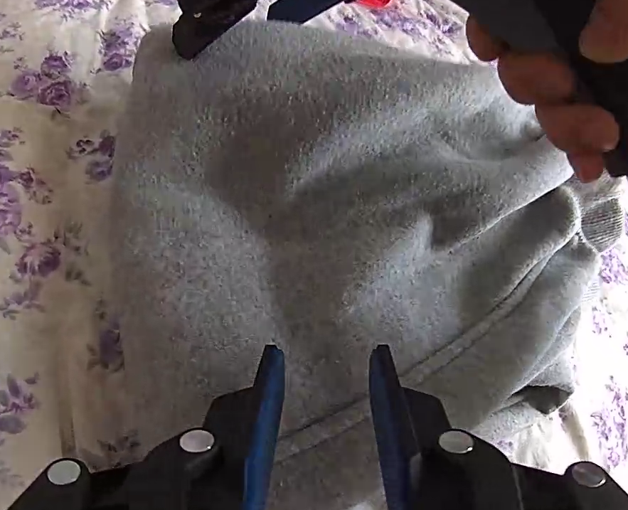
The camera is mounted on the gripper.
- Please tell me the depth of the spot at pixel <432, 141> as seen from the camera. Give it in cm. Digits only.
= 18.3
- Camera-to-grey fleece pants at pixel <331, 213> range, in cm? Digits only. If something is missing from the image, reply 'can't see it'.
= 17.5
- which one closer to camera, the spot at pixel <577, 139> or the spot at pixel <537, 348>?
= spot at pixel <577, 139>
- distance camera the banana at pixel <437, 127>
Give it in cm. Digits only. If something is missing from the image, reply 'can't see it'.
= can't see it
